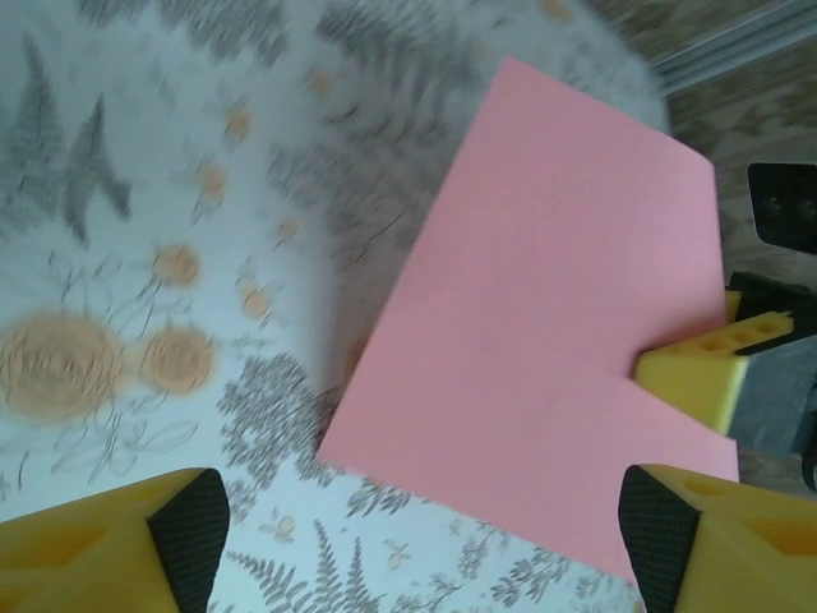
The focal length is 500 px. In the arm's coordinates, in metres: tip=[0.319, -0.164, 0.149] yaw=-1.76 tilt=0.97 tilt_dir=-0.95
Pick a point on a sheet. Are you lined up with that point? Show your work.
Sheet: pixel (538, 319)
Going straight down, the gripper lands at: (163, 447)
Offset right in the picture: about 0.113 m
Offset up in the picture: about 0.049 m
Picture right, in the arm's axes = (cos(yaw), sin(yaw)) = (cos(-1.76), sin(-1.76)) = (-0.188, -0.982)
Picture up, in the arm's axes = (-sin(yaw), cos(yaw)) = (0.982, -0.188)
Move = offset right * picture right + offset up * picture up = 0.113 * (-0.188, -0.982) + 0.049 * (0.982, -0.188) = (0.027, -0.120) m
Target = tip + move = (0.319, -0.164) + (0.027, -0.120) = (0.346, -0.284) m
Length of the move = sqrt(0.027^2 + (-0.120)^2) = 0.123 m
Lined up (within 0.02 m)? 0.123 >= 0.02, so no
